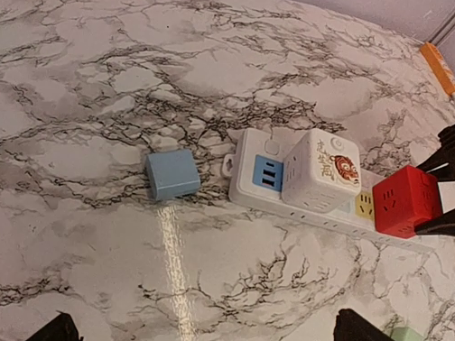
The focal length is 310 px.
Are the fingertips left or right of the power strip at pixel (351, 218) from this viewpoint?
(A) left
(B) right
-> (A)
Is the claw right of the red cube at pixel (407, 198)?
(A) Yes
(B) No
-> (B)
